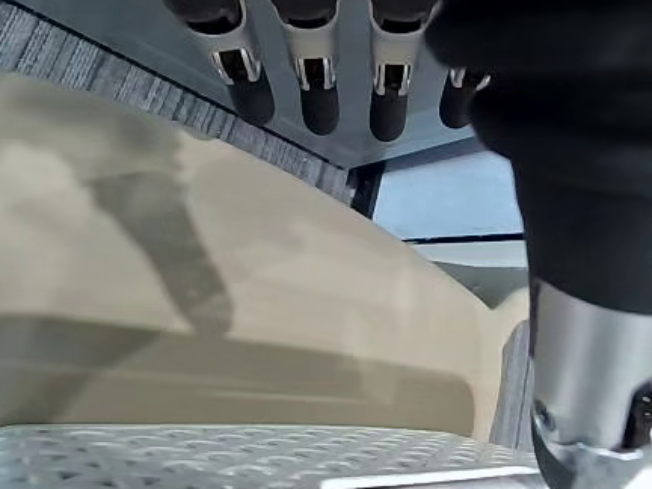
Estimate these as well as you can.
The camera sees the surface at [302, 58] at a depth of 159 millimeters.
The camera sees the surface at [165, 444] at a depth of 158 millimeters.
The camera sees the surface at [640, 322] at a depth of 62 millimeters.
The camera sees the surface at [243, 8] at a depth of 129 millimeters.
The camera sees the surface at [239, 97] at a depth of 169 millimeters.
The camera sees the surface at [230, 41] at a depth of 139 millimeters.
